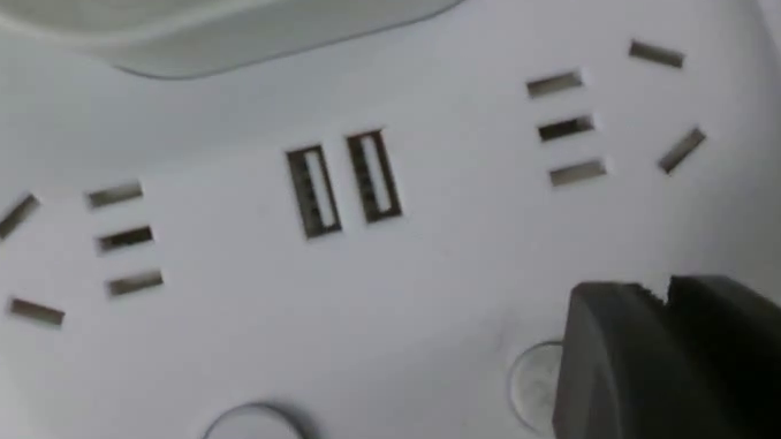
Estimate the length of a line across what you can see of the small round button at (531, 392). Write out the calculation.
True size ≈ 1.2 cm
Opposite edges: (527, 427), (537, 344)
Apparent size = √((537 − 527)² + (427 − 344)²) = 84 px
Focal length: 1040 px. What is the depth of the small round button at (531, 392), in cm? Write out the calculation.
Depth = focal length × true size ÷ apparent size = 1040 × 1.2 ÷ 84 = 14.9 cm
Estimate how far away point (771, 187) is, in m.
0.148
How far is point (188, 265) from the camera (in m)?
0.148
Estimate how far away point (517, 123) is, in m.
0.148
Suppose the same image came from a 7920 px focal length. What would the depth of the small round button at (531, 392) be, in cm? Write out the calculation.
Depth = focal length × true size ÷ apparent size = 7920 × 1.2 ÷ 84 = 113.1 cm
